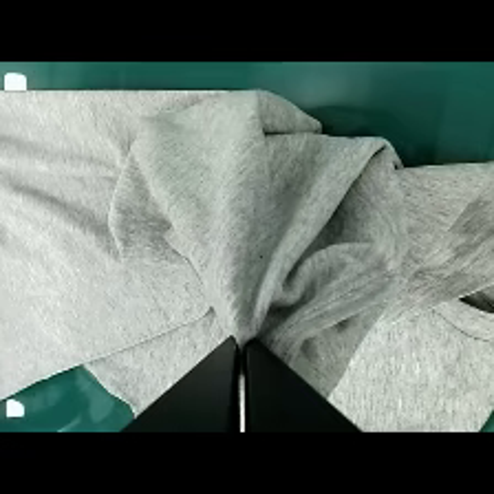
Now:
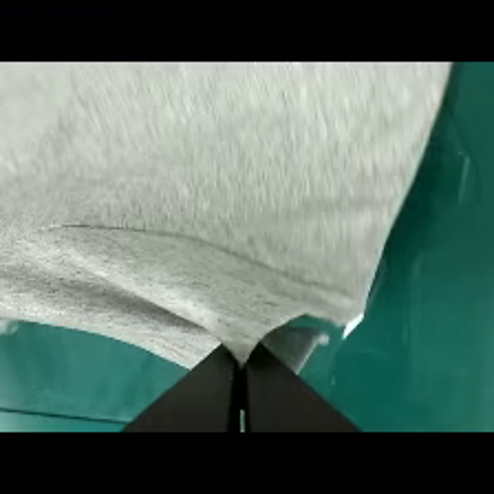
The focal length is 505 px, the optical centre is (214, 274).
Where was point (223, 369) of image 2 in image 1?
on the gripper
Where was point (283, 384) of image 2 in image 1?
on the gripper
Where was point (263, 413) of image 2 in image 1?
on the gripper
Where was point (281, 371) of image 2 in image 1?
on the gripper
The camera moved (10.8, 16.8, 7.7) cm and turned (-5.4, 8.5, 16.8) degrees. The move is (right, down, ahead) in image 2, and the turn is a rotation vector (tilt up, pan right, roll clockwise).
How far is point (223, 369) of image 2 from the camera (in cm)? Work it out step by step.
Match in image 1: it moves with the camera, so can't triangulate
Estimated depth ≈ 13.6 cm
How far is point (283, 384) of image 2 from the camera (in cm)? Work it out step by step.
Match in image 1: it moves with the camera, so can't triangulate
Estimated depth ≈ 12.5 cm
